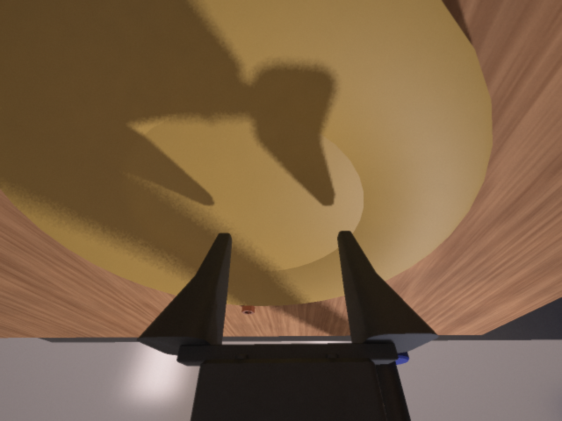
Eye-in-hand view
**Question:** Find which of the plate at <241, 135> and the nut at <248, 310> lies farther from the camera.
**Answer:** the nut

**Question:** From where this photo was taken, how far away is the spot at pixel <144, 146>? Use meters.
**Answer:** 0.110 meters

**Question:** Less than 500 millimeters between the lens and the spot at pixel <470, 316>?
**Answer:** yes

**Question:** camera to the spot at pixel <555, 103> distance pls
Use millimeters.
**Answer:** 97 millimeters

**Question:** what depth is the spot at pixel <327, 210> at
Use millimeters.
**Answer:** 142 millimeters

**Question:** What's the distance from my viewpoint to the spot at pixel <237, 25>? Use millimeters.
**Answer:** 70 millimeters

